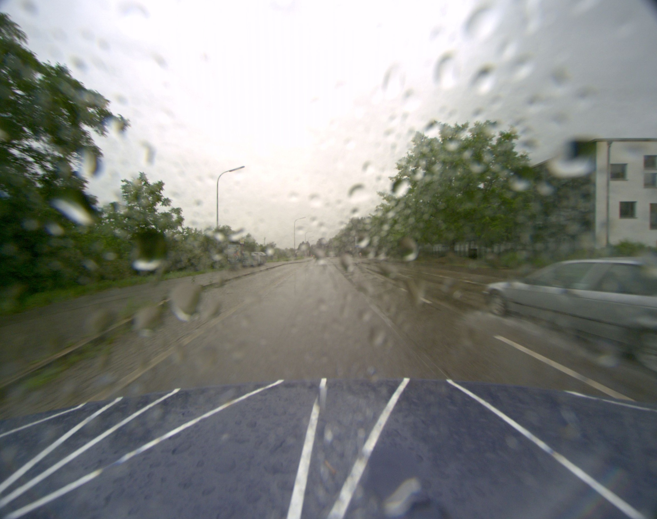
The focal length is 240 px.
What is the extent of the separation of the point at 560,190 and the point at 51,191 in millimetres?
35124

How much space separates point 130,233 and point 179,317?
15127mm

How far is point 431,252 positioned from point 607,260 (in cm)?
4171

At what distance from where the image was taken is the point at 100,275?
1208cm

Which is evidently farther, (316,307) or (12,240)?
(12,240)

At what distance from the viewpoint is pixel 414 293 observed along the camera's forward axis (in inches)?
381

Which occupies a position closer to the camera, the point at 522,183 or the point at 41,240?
the point at 41,240

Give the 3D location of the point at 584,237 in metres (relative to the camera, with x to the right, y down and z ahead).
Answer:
(23.40, -2.05, 22.82)

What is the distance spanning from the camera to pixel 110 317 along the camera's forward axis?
20.2 ft

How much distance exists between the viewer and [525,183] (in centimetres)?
2271

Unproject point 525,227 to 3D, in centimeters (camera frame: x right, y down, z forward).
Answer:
(2167, -349, 2733)

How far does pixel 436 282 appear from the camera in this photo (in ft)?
41.7

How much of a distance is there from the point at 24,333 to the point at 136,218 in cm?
1403

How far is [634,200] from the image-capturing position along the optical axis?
20141 mm

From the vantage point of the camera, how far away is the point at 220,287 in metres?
12.6

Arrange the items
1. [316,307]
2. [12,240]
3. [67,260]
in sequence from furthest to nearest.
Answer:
[67,260] → [12,240] → [316,307]

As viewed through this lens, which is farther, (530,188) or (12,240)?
(530,188)

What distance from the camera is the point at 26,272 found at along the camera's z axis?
9.30 m

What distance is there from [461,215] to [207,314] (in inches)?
939

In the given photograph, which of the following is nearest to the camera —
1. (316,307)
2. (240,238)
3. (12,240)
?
(316,307)

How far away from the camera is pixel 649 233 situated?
794 inches

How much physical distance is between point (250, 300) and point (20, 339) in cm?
515

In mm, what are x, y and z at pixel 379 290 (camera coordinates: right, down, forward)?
(2168, 1345, 10513)
